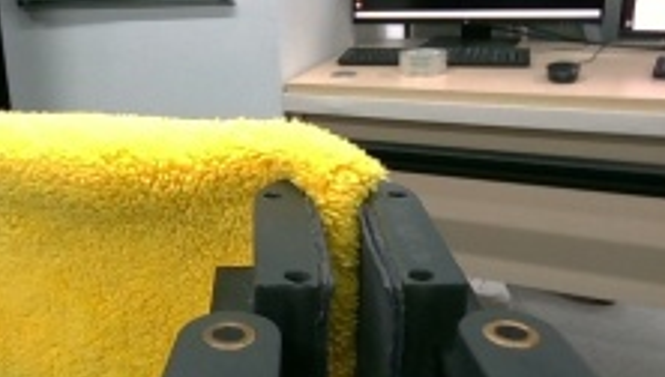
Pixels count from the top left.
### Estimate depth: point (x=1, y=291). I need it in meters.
0.151 m

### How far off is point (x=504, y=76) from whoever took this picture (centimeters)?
140.0 cm

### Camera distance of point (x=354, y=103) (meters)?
1.358 m

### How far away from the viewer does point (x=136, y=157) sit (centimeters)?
12.2 cm

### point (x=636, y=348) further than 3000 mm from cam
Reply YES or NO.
NO

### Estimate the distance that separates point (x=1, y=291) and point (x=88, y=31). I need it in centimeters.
157.0 cm

